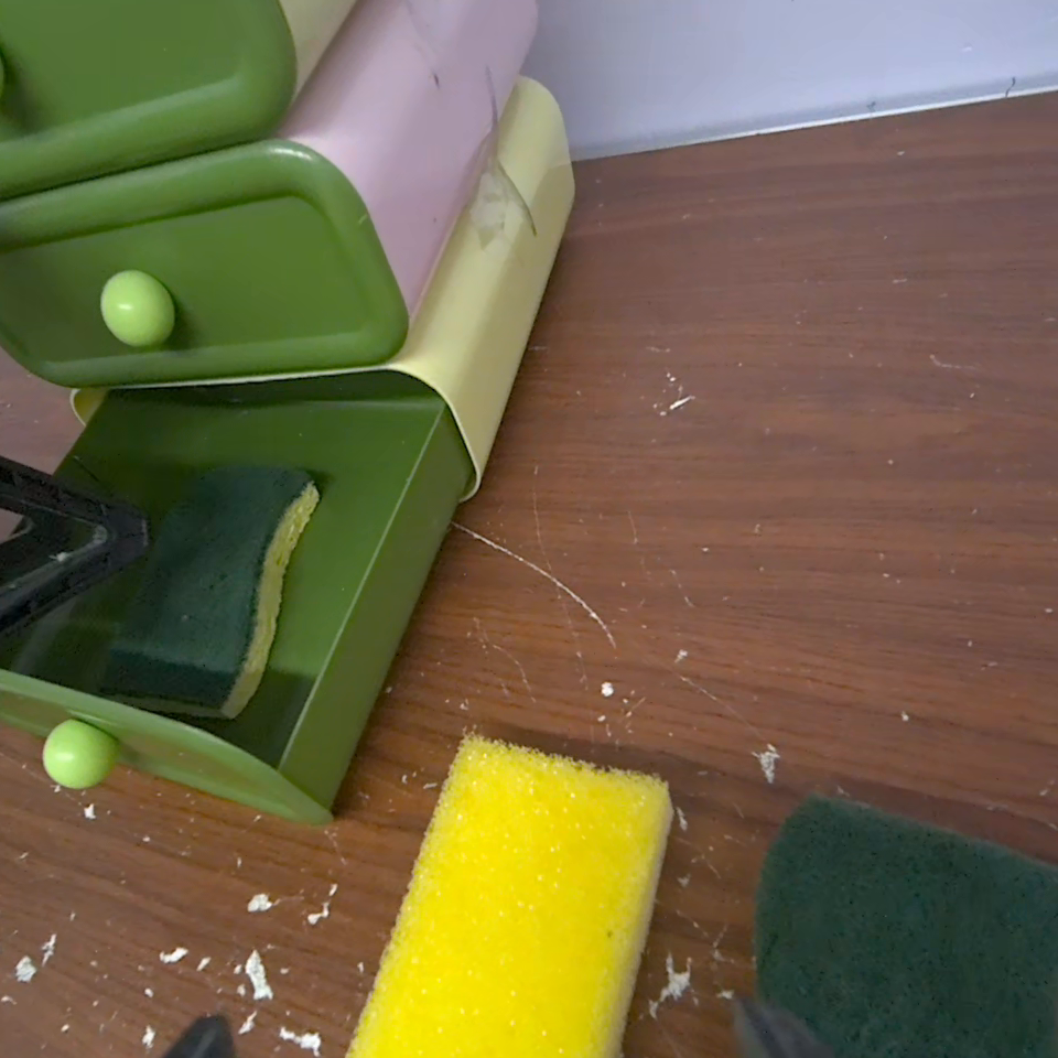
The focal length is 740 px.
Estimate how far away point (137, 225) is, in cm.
23.8
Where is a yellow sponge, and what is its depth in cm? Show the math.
Pixel: (513, 991)
Edge pixels: (377, 975), (624, 1031)
Span in the image = √((624 − 377)² + (1031 − 975)²) = 253 px
Physical span ≈ 7.2 cm
Depth = focal length × physical span / span in the image = 740 × 7.2 / 253 = 21.1 cm
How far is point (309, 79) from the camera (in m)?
0.213
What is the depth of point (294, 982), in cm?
25.5
